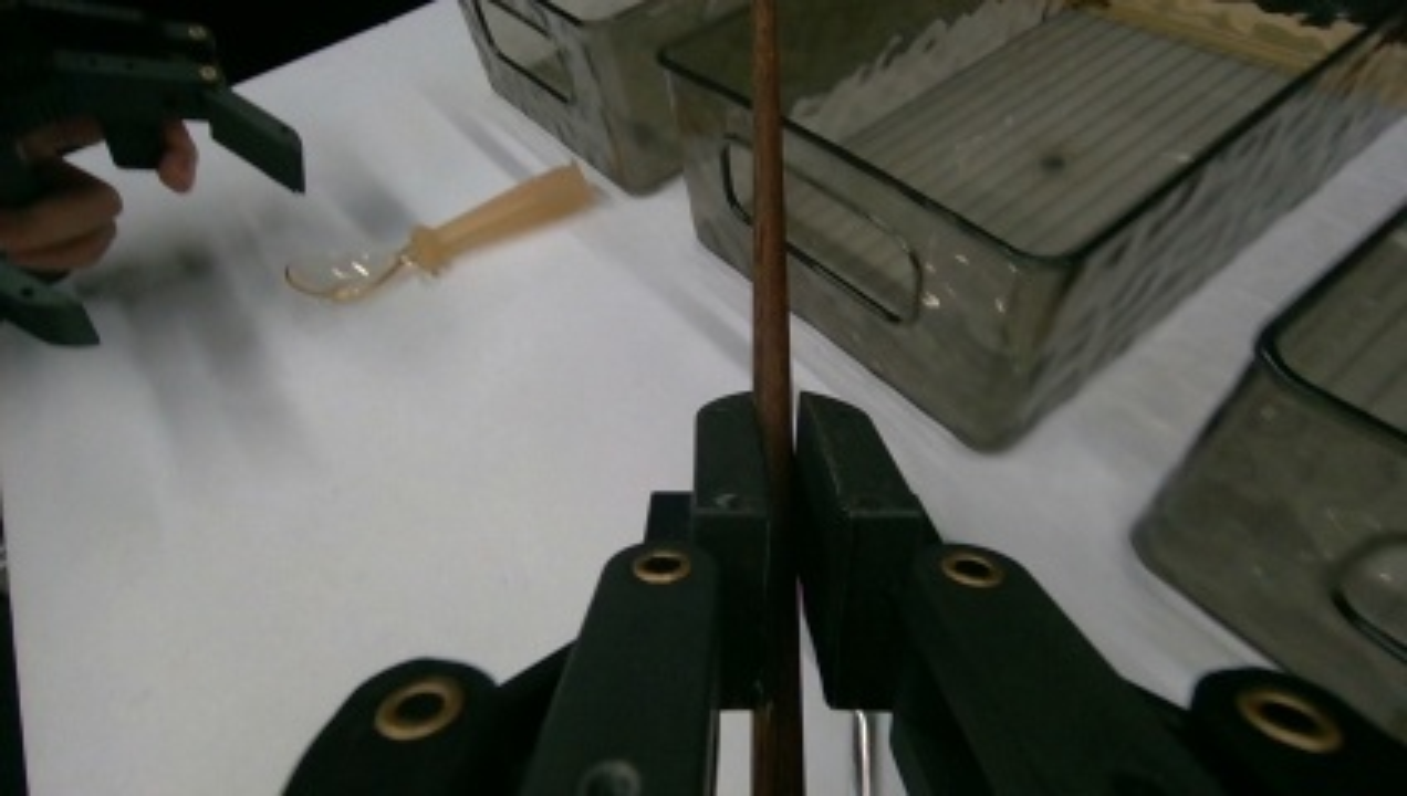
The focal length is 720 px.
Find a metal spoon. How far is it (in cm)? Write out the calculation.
Position in the image: (340, 276)
Edges: (301, 290), (588, 187)
Size in pixels = √((588 − 301)² + (290 − 187)²) = 305 px
Real size ≈ 13.4 cm
Distance from the camera = focal length × real size ÷ size in pixels = 720 × 13.4 ÷ 305 = 31.6 cm
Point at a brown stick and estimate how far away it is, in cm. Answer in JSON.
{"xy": [778, 747], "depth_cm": 7.8}
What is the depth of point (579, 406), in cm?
24.8
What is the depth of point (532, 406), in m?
0.251
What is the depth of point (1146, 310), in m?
0.212
